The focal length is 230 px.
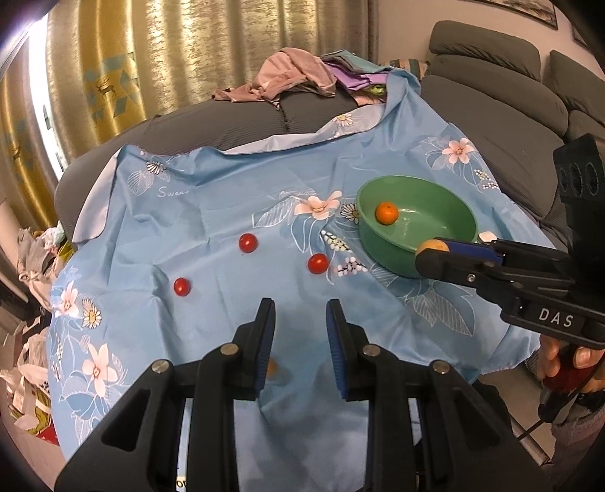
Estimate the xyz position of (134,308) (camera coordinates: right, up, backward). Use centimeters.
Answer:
(-25.9, -9.3, -27.6)

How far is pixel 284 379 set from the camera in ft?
0.740

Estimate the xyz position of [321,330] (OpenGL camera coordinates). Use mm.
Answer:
(22, -104, -277)

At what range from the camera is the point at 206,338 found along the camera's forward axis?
0.271m

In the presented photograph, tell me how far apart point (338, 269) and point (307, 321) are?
9.0 centimetres

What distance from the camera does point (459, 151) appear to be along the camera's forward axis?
1.882 feet

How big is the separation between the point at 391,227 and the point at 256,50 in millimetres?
1061

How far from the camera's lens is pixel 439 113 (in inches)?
25.02

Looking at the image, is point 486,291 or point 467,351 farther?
point 467,351

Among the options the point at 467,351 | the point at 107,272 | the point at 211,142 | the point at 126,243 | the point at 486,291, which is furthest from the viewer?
the point at 211,142

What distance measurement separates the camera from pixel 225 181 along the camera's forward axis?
1.861 feet

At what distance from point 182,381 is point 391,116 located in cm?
85.1

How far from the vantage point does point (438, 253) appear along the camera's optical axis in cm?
12.2

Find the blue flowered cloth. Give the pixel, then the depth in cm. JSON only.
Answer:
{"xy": [227, 212], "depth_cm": 44.8}

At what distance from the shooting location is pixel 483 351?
0.220 meters

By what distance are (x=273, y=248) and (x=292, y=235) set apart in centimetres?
4.0

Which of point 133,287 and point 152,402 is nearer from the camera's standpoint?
point 152,402

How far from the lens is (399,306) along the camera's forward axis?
0.259 m

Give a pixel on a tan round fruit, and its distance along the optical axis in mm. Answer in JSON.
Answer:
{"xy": [431, 246], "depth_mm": 136}

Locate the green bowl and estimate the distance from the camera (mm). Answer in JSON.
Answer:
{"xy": [382, 246], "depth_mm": 301}
